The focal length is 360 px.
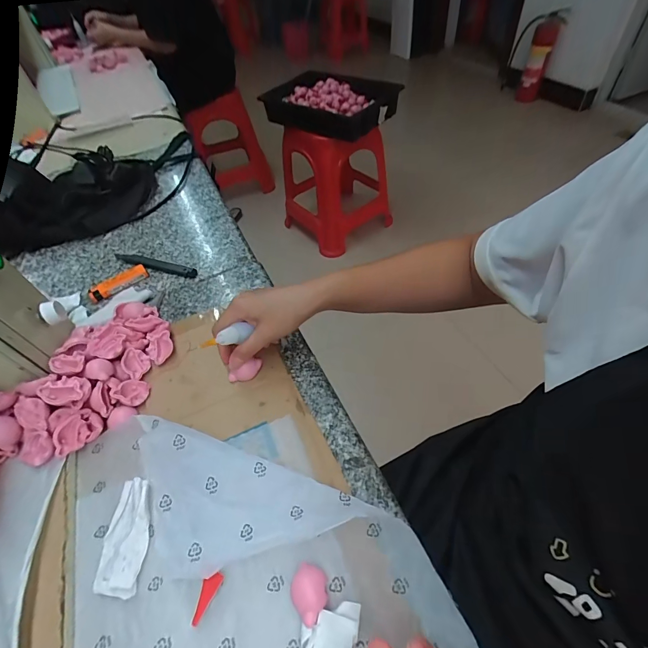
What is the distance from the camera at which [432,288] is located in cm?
39.7

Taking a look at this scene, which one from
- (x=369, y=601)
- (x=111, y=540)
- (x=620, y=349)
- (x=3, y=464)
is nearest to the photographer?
(x=620, y=349)

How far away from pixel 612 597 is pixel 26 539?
1.413 feet

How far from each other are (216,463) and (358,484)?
0.402 feet

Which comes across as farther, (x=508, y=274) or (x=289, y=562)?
(x=508, y=274)

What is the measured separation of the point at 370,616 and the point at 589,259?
29.0cm

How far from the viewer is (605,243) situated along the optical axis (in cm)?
23.3

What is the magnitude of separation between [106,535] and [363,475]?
221 mm

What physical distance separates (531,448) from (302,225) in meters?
1.55

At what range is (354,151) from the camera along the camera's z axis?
1518 millimetres

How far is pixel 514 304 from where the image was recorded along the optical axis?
1.148 feet

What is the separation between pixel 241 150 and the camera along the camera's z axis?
2341 millimetres

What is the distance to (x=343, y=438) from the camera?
338 mm

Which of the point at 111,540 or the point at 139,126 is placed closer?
the point at 111,540

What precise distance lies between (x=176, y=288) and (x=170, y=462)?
0.28 m

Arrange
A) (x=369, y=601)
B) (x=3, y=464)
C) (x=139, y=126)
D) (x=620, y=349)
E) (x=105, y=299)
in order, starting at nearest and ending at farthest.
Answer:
1. (x=620, y=349)
2. (x=369, y=601)
3. (x=3, y=464)
4. (x=105, y=299)
5. (x=139, y=126)

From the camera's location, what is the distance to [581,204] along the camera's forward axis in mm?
246

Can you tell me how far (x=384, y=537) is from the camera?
27.5 centimetres

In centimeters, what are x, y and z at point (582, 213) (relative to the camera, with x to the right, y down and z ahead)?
(17.7, -7.6, 24.4)

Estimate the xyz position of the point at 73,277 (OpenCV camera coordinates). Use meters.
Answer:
(-0.384, -0.070, 0.546)

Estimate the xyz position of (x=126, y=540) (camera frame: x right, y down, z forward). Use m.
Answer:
(-0.157, 0.172, 0.284)

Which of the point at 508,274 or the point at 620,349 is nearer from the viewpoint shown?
the point at 620,349

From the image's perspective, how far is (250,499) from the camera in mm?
275
